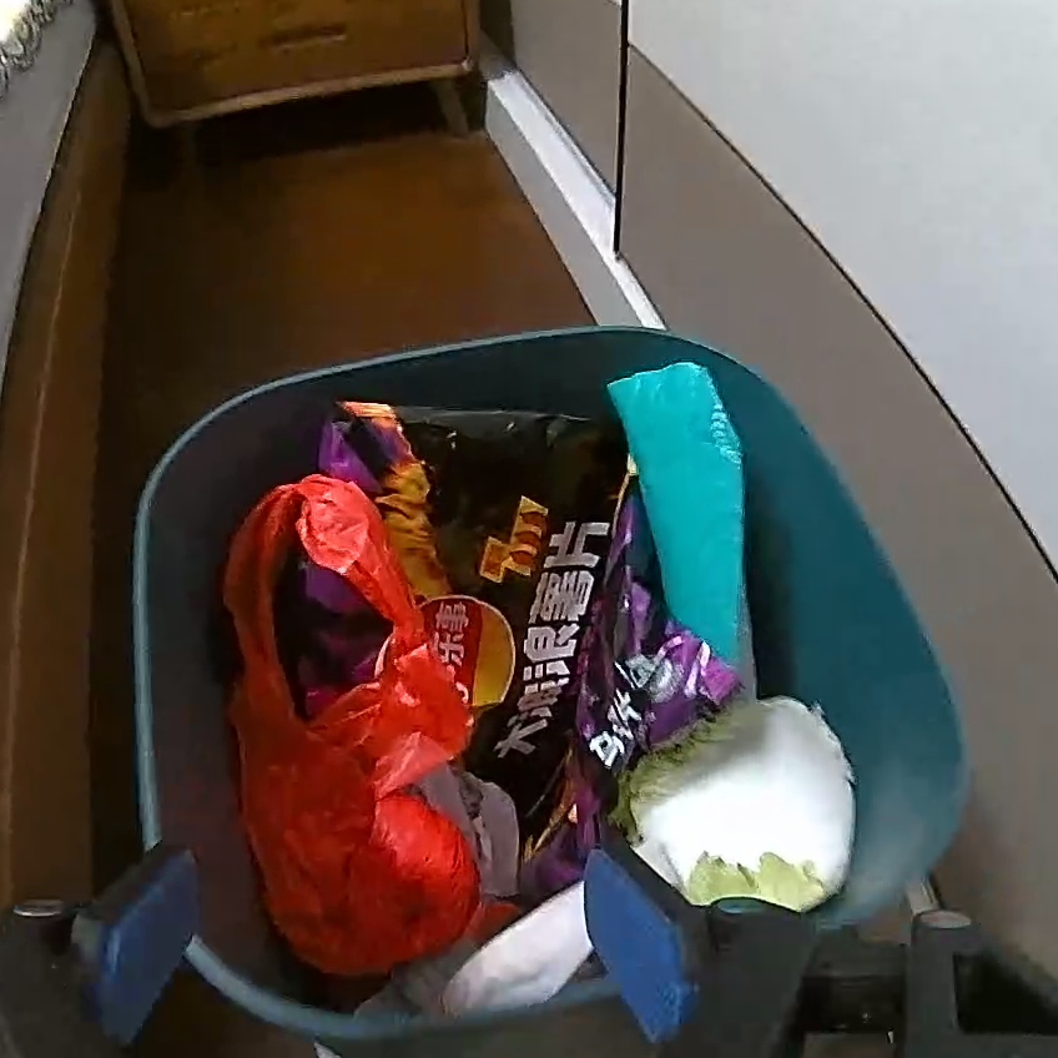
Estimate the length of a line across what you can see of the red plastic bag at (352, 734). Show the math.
Physical size ≈ 18.4 cm
Edges: (322, 477), (381, 971)
Size in the image = √((381 − 322)² + (971 − 477)²) = 498 px
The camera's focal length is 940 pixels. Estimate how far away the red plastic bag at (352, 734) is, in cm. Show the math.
Depth = focal length × physical size / size in the image = 940 × 18.4 / 498 = 34.7 cm
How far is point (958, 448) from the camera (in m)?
0.437
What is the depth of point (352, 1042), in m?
0.206
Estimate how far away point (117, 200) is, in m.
0.976
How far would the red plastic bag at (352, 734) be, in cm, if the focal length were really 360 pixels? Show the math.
Depth = focal length × physical size / size in the image = 360 × 18.4 / 498 = 13.3 cm
